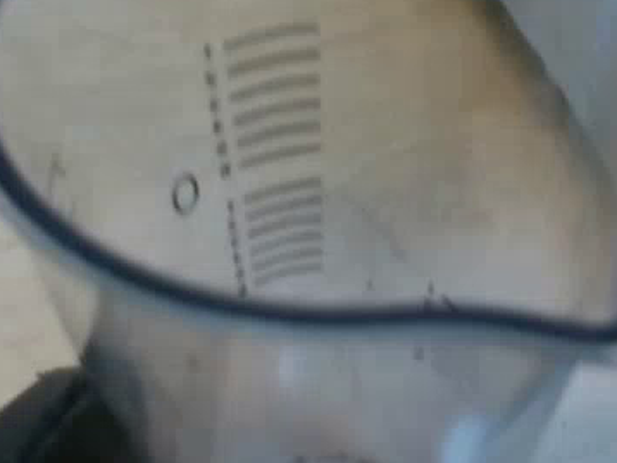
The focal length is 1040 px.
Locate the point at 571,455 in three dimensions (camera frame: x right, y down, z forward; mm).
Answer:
(45, 38, 177)

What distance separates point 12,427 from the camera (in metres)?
0.10

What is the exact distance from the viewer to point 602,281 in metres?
0.20

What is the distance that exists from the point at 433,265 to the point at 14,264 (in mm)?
80

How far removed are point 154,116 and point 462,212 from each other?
0.228ft

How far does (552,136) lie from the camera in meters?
0.22

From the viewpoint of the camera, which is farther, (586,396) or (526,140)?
(526,140)

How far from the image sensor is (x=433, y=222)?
0.689ft

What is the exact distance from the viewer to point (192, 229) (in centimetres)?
21.1

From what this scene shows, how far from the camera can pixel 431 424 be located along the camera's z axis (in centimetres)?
18.1

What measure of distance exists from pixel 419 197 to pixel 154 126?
5.9 centimetres

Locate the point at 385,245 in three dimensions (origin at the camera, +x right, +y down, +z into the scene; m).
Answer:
(0.015, 0.003, 0.207)

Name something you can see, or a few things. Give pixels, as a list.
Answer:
- clear measuring glass [324, 112]

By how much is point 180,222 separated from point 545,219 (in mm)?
74

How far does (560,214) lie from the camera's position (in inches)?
8.19

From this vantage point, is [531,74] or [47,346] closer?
[47,346]

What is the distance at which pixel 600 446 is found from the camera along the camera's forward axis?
178 millimetres
